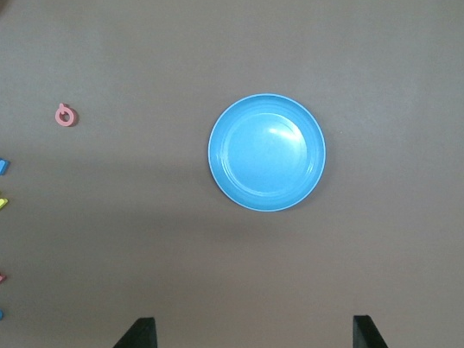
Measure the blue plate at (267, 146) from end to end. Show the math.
Real size ≈ 19.6 cm
Edges: (266, 94), (266, 211)
Apparent size = 211 − 94 = 117 px
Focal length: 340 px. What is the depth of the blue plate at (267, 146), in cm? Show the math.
Depth = focal length × real size ÷ apparent size = 340 × 19.6 ÷ 117 = 57.0 cm
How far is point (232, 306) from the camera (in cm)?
63.8
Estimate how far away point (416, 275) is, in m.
0.618
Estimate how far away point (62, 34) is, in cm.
55.8
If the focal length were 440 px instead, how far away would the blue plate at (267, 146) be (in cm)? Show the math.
Depth = focal length × real size ÷ apparent size = 440 × 19.6 ÷ 117 = 73.7 cm
